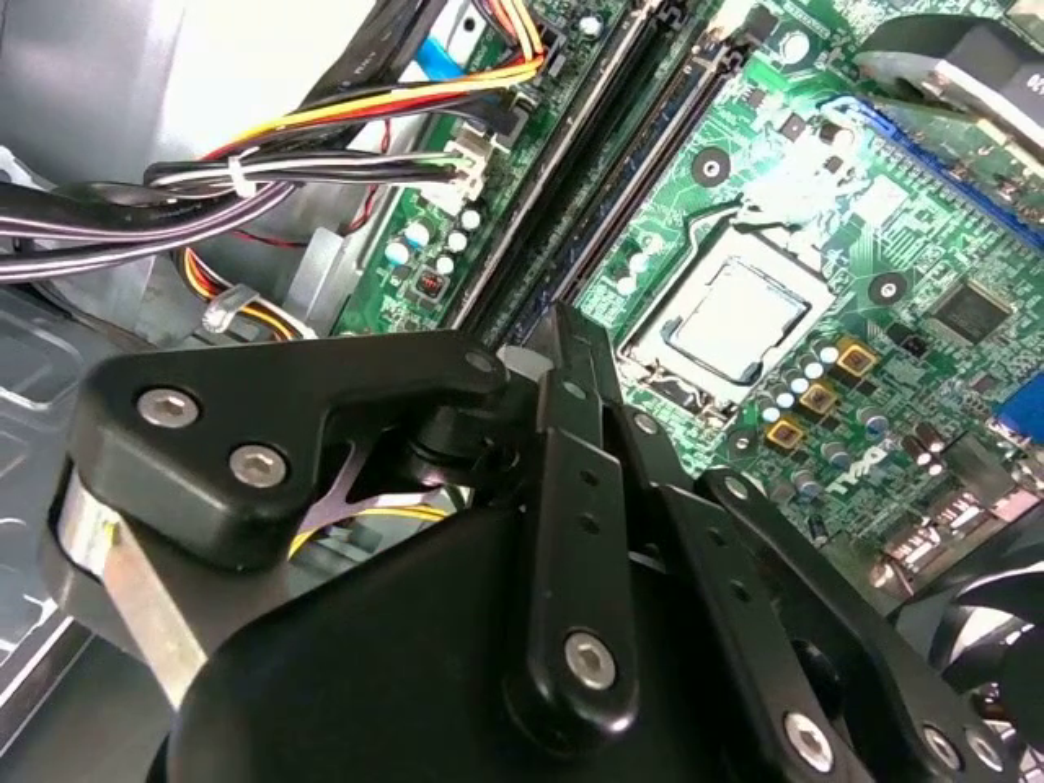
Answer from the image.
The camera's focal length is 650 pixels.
camera-to-CPU socket distance (inches): 9
the CPU socket_width (inches): 2
